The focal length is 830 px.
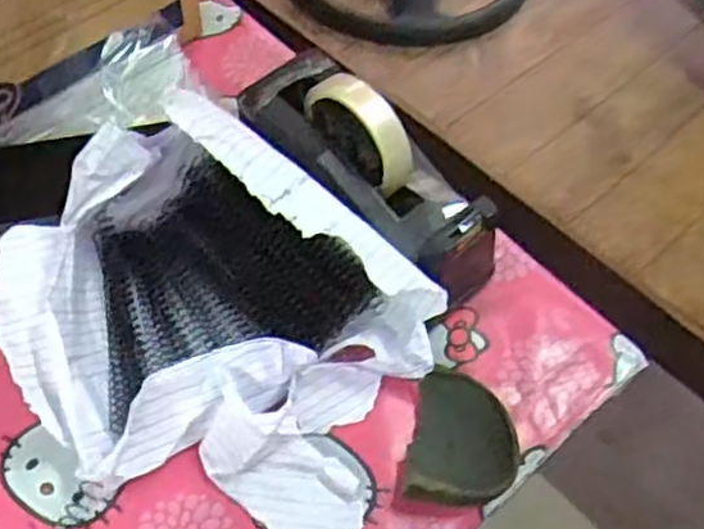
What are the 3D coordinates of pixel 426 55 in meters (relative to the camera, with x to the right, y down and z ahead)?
(0.108, -0.304, 1.217)

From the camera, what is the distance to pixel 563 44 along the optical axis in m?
1.25

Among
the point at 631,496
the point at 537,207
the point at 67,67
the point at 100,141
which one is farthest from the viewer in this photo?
the point at 631,496

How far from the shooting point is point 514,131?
1105 millimetres

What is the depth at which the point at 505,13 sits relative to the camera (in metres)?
1.24

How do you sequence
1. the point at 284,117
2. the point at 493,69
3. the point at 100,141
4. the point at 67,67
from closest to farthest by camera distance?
1. the point at 100,141
2. the point at 284,117
3. the point at 67,67
4. the point at 493,69

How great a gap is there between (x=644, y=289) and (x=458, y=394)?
0.55 meters

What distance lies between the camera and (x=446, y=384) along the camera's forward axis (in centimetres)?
56.7

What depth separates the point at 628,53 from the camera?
1.22 meters

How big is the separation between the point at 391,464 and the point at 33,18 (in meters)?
0.41

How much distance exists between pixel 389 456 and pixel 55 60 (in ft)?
1.34

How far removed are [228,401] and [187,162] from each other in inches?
7.64

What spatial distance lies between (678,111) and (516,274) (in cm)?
65.3

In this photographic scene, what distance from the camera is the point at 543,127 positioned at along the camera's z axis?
1098mm

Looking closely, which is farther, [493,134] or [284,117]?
[493,134]

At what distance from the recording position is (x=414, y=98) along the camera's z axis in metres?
1.17

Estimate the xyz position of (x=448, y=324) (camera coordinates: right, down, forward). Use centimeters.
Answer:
(6.9, 4.3, 60.1)

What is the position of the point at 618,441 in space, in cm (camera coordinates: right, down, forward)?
(47.1, 31.2, 148.7)

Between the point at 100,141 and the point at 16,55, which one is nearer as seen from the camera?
the point at 100,141

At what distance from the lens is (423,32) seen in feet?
3.98

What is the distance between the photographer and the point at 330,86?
56.3cm

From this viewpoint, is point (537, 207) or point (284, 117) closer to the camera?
point (284, 117)

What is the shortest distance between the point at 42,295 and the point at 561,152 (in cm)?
72.9
